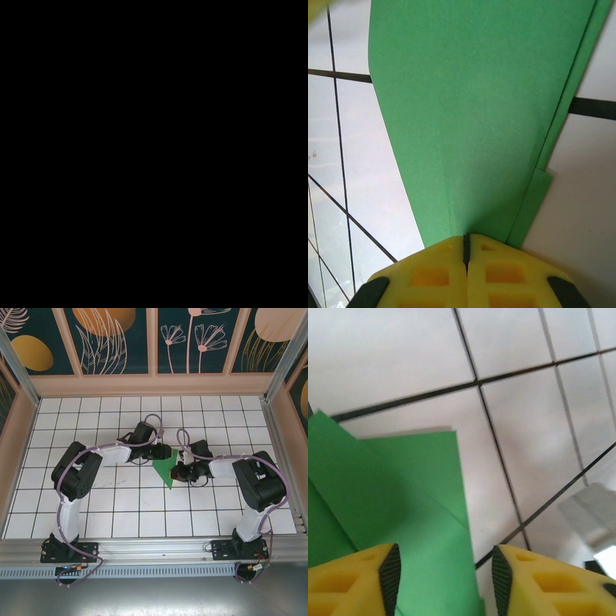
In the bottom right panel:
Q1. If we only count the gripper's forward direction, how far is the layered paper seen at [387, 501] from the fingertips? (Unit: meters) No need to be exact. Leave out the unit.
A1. 0.03

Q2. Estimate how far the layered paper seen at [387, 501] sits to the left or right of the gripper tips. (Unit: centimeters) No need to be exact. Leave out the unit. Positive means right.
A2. -3

